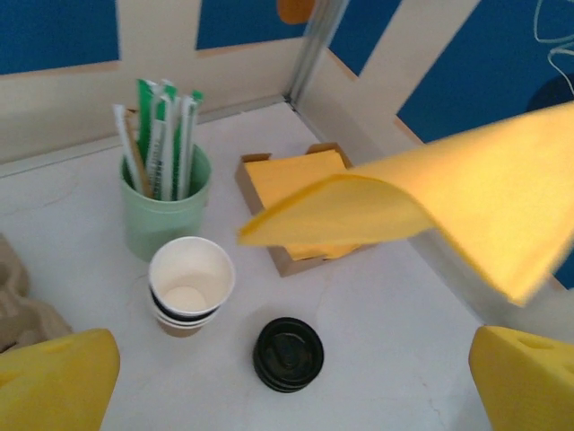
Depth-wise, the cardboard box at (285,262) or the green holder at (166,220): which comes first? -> Of the two, the cardboard box at (285,262) and the green holder at (166,220), the one nearest the camera is the green holder.
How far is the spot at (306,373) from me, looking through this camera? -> The distance from the camera to the spot at (306,373) comes out to 44.7 cm.
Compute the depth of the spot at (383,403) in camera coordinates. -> Relative to the camera, the spot at (383,403) sits at a depth of 49.6 cm.
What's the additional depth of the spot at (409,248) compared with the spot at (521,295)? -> The extra depth of the spot at (409,248) over the spot at (521,295) is 54.6 cm.
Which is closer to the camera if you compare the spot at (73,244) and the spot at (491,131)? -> For the spot at (73,244) versus the spot at (491,131), closer to the camera is the spot at (491,131).
